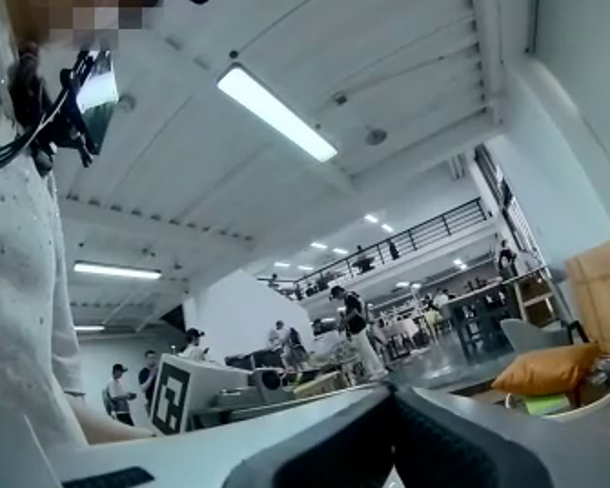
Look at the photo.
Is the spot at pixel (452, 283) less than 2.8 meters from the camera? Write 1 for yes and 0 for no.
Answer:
0
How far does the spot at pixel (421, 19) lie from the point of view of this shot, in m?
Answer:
Approximately 1.70 meters
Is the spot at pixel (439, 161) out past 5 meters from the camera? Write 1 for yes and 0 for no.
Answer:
0
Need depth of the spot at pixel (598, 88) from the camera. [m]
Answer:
Approximately 0.96 meters
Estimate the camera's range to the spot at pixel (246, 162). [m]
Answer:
Approximately 3.07 meters
